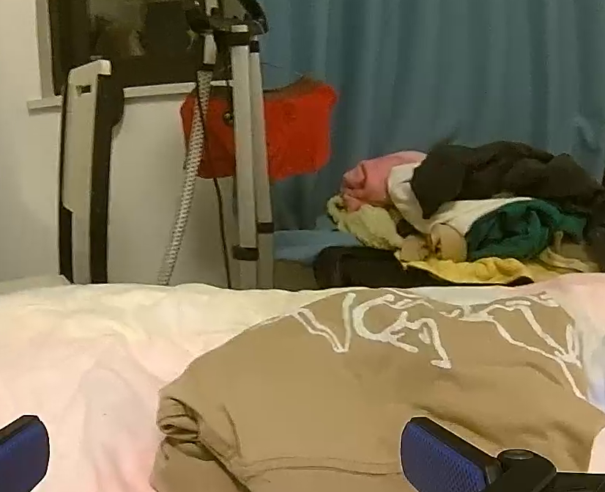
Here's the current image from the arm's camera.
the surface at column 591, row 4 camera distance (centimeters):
142.2
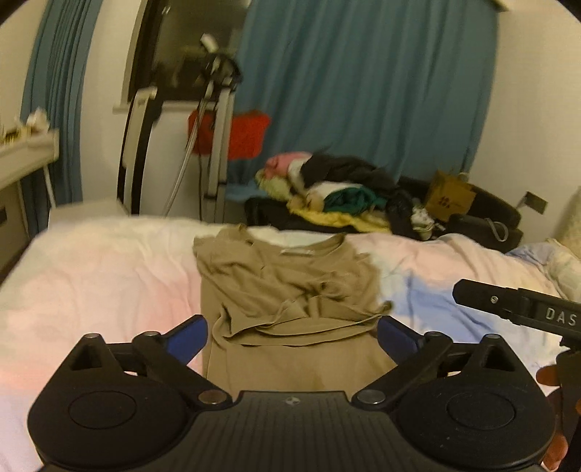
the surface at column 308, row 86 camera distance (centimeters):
127.7
